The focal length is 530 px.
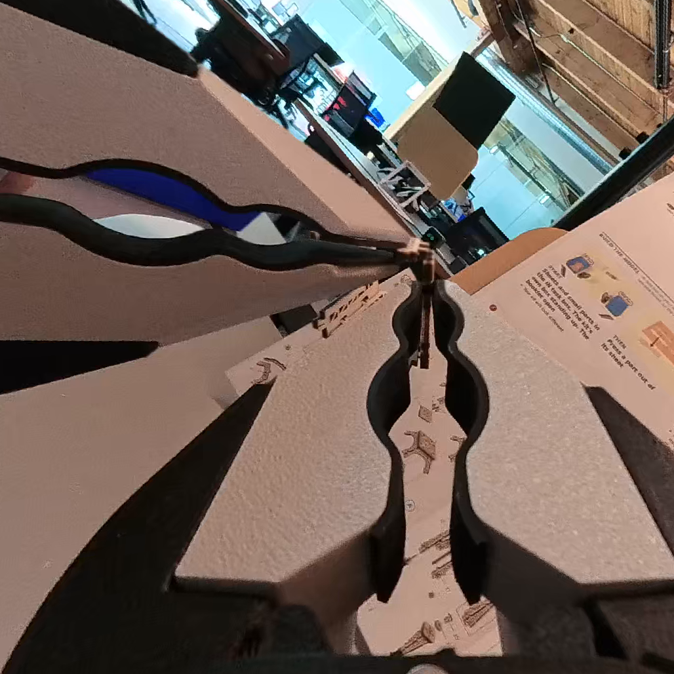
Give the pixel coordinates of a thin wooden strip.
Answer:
(423, 339)

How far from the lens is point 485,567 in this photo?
0.227 ft

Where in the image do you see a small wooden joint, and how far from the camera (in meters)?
(421, 251), 0.144 meters

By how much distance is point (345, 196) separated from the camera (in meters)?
0.132

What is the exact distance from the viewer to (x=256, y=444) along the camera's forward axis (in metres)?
0.086

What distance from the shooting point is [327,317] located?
0.392m

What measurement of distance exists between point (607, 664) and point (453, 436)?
357mm

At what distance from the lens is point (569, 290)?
45.4 cm

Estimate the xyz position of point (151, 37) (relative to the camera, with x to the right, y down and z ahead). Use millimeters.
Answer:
(-32, -55, 103)

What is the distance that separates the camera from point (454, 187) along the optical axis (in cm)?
196.6

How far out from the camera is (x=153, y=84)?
106 millimetres

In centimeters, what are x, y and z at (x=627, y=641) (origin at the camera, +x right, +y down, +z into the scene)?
(3.2, 3.4, 5.3)

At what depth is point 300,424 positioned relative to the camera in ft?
0.289
